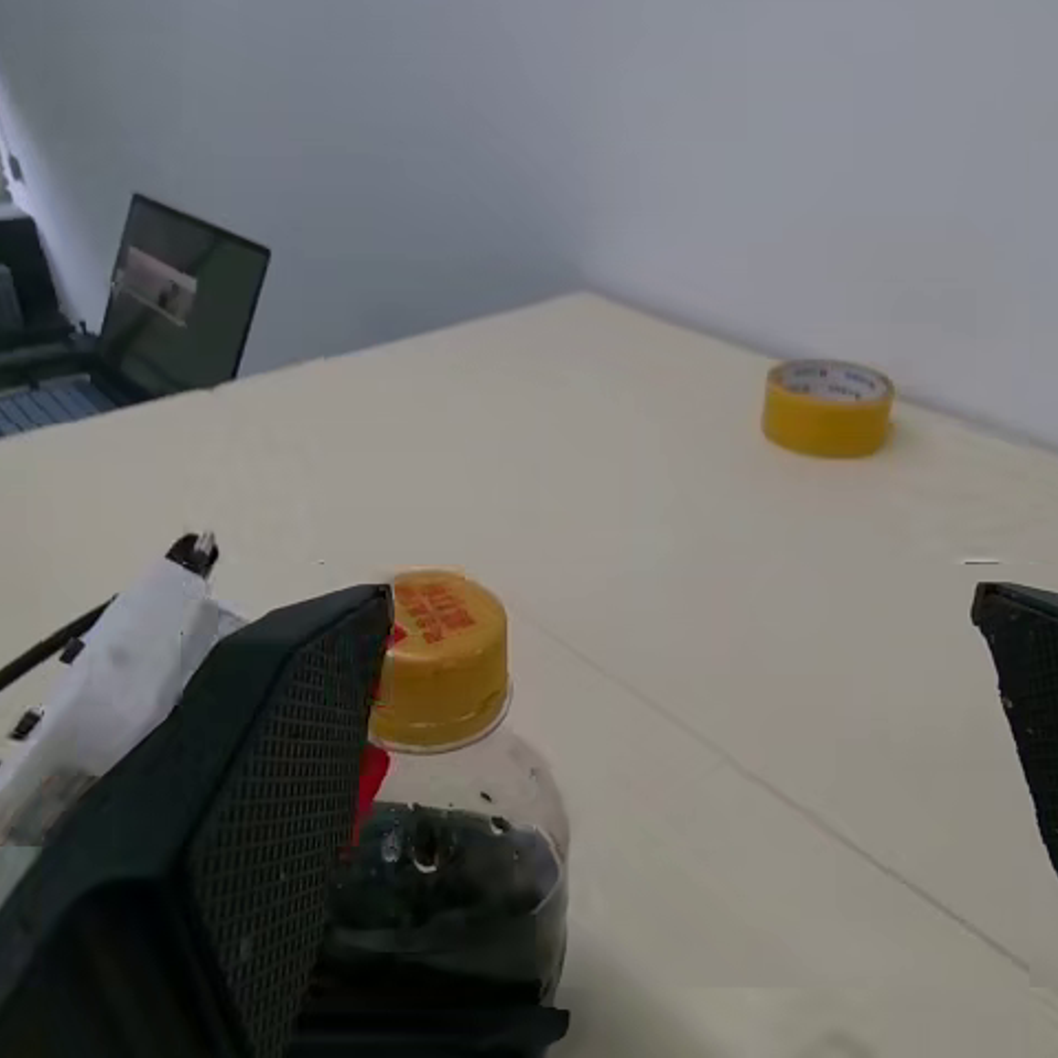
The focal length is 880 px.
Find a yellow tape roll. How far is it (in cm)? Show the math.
Position in the image: (827, 408)
Edge pixels: (763, 408), (891, 408)
Size in the image = 891 - 763 = 128 px
Actual size ≈ 8.4 cm
Depth = focal length × actual size / size in the image = 880 × 8.4 / 128 = 57.8 cm
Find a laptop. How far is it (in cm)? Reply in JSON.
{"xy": [177, 285], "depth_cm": 94.8}
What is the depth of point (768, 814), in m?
0.314
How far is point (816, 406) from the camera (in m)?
0.578
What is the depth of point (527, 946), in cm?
19.6
